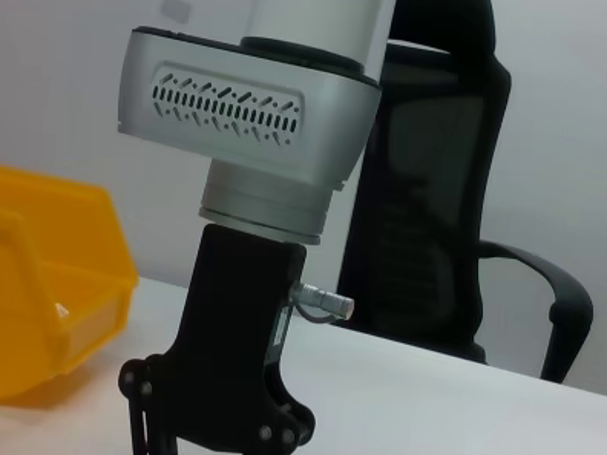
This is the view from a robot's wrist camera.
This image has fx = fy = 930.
Prompt: From this vantage point, how far off is the spot at x=595, y=299 in feet?
Response: 8.7

Prompt: Depth estimate for the spot at x=425, y=236, please. (in feet)
Response: 6.3

Prompt: Work out how far the spot at x=354, y=281 is from the camera's viewpoint. (in feet)
Response: 6.4

Prompt: Tell me the distance from the viewpoint to the spot at x=344, y=426. (in feet)
Response: 2.1

Prompt: The spot at x=353, y=232 — depth in feet?
Response: 6.4

